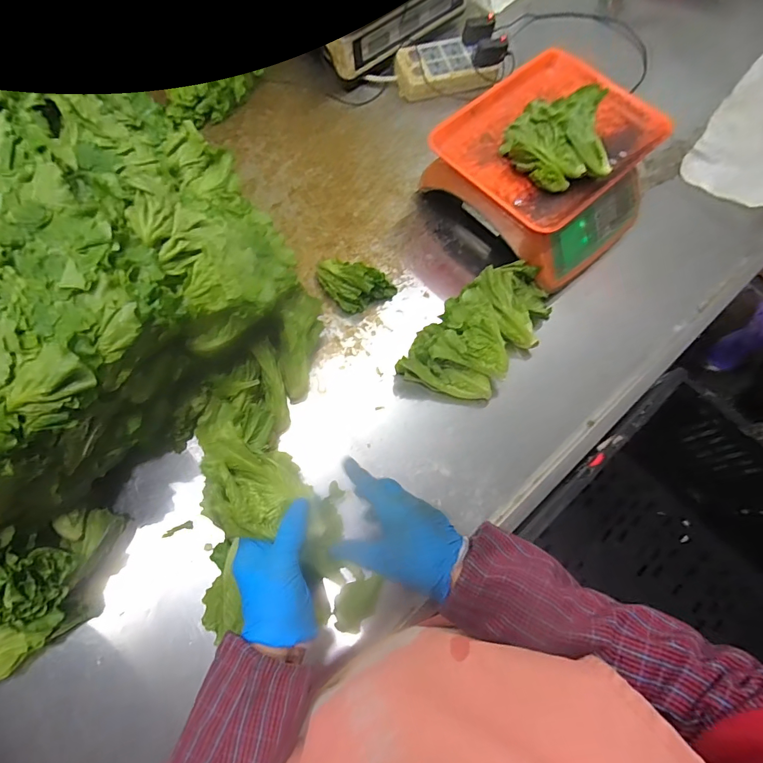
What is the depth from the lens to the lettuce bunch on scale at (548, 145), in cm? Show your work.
Edges: (498, 151), (606, 152)
True size parallel to the image plane ≈ 14.5 cm
Size in pixels = √((606 - 498)² + (152 - 151)²) = 108 px
Focal length ≈ 420 px
Depth = focal length × true size / size in pixels = 420 × 14.5 / 108 = 56.4 cm
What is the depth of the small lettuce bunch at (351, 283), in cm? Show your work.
Edges: (319, 286), (396, 286)
True size parallel to the image plane ≈ 11.6 cm
Size in pixels = 396 - 319 = 77 px
Depth = focal length × true size / size in pixels = 420 × 11.6 / 77 = 63.3 cm
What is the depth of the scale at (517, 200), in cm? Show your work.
Edges: (458, 109), (621, 238)
True size parallel to the image plane ≈ 32.3 cm
Size in pixels = √((621 - 458)² + (238 - 109)²) = 208 px
Depth = focal length × true size / size in pixels = 420 × 32.3 / 208 = 65.2 cm
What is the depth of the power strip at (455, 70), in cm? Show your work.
Edges: (395, 81), (503, 62)
True size parallel to the image plane ≈ 20.2 cm
Size in pixels = √((503 - 395)² + (81 - 62)²) = 110 px
Depth = focal length × true size / size in pixels = 420 × 20.2 / 110 = 77.1 cm
